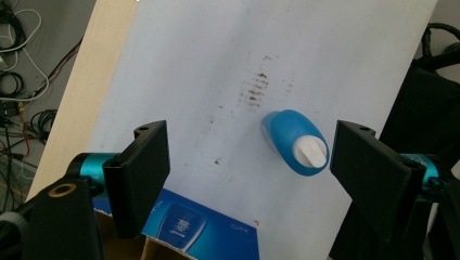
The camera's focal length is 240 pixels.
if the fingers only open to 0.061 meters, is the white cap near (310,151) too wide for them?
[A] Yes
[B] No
[B]
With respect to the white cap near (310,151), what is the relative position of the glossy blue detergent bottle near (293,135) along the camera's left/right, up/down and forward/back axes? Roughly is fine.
left: 0.01 meters / up: 0.01 meters / forward: 0.02 meters
